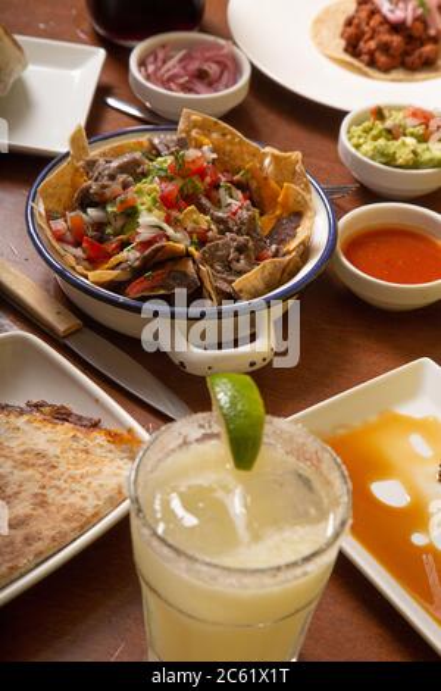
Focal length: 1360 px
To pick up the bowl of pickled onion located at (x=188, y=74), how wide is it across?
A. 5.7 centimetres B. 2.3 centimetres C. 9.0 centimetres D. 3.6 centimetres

C

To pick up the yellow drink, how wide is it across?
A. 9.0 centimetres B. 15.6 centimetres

A

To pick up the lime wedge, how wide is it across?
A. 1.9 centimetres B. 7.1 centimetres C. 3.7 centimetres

A

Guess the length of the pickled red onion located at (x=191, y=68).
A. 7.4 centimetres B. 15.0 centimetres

A

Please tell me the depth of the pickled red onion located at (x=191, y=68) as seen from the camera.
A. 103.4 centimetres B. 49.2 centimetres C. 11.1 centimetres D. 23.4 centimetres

A

